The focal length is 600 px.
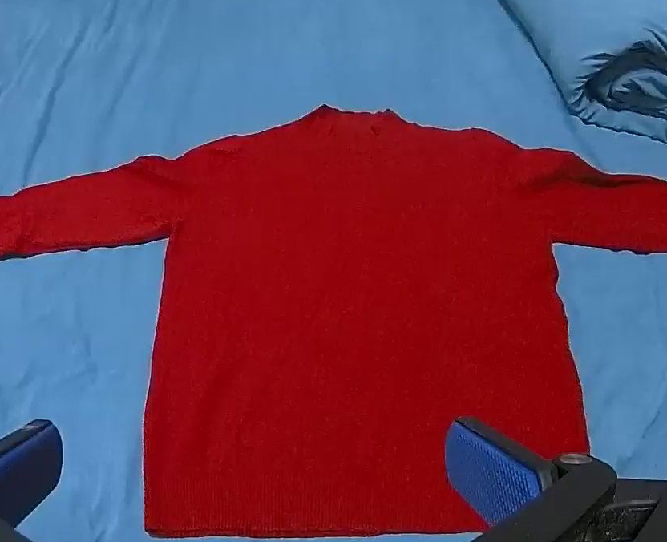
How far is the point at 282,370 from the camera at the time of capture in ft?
1.857

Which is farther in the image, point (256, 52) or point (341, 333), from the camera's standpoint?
point (256, 52)

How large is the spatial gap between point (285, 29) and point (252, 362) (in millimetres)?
640

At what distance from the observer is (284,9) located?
1.005 m

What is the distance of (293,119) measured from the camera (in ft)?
2.620

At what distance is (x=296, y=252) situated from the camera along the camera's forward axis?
65.6 cm

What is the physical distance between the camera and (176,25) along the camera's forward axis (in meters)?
0.970

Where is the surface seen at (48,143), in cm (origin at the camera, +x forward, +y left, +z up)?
(77.0, 40.8, 19.1)

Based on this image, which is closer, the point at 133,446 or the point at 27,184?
the point at 133,446

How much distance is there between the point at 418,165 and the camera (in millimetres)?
742

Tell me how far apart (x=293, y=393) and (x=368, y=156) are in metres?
0.340

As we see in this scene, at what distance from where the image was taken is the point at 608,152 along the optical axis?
0.791m

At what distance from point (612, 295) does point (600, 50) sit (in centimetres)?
37.8

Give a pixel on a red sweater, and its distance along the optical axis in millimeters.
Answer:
[361,311], 612 millimeters

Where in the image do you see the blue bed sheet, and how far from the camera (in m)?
[100,70], 0.883 m

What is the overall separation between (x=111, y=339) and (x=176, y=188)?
22.1cm

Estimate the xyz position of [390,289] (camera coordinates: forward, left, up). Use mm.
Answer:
(632, -62, -19)

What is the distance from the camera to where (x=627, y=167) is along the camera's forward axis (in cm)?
77.5

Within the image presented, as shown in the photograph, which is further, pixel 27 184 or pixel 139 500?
pixel 27 184
